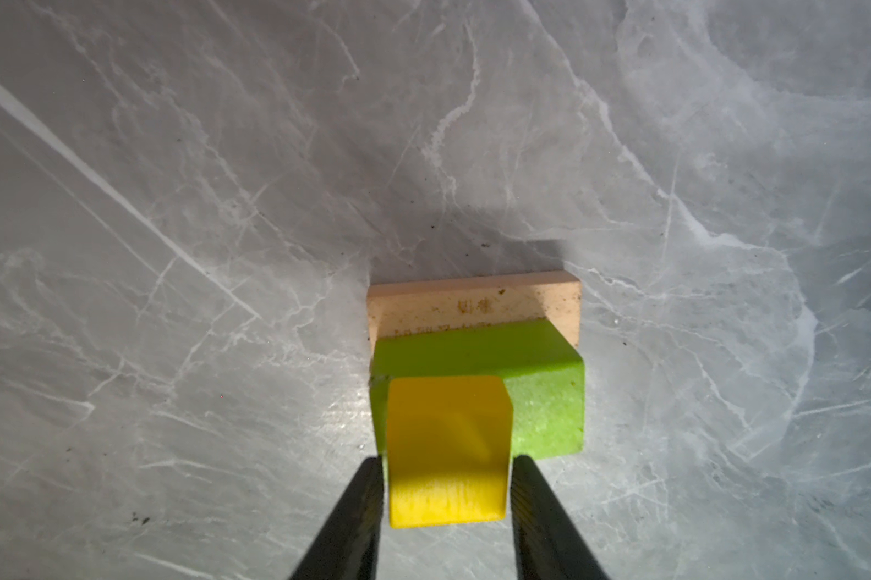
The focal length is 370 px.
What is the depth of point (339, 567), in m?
0.062
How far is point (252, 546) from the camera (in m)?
0.159
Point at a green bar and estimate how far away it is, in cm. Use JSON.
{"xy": [547, 401], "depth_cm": 10.5}
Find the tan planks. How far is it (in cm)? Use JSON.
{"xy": [448, 300], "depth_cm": 12.6}
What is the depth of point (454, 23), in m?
0.118
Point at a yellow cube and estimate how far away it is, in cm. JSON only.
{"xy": [448, 435], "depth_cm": 8.5}
